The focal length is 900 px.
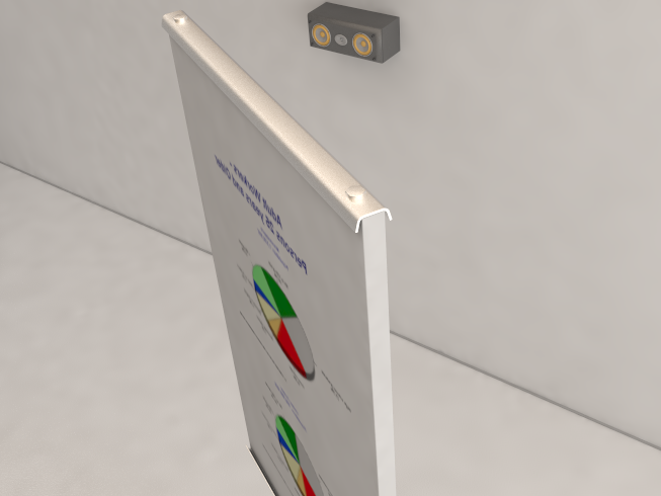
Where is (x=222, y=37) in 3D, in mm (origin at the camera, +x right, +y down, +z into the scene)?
(-426, -821, 3549)

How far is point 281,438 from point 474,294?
1.85 meters

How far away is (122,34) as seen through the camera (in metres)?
3.92

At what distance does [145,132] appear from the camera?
13.8ft

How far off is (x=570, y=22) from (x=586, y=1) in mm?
79

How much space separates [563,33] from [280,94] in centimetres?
121

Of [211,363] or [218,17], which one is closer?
[218,17]

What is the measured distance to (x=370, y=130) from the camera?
10.9 feet

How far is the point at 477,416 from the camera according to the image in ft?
11.4

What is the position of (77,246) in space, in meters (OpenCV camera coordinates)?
(-1.30, -0.01, 4.56)

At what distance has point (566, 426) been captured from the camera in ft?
11.1

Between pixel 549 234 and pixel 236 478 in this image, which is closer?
pixel 549 234

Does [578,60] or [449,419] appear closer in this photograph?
[578,60]

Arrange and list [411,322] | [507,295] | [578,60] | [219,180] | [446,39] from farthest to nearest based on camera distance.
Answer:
[411,322] → [507,295] → [446,39] → [578,60] → [219,180]

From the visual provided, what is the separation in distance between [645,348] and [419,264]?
89cm

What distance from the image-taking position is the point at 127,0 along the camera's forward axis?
3.78 m

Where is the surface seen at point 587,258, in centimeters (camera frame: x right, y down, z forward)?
(85, 4, 304)

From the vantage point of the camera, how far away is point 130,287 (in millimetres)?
4255

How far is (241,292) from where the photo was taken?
161 cm

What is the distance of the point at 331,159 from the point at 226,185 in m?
0.43

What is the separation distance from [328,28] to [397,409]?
1.47 metres

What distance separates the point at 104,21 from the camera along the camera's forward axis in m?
3.95

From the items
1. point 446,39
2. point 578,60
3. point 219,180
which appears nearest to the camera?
point 219,180
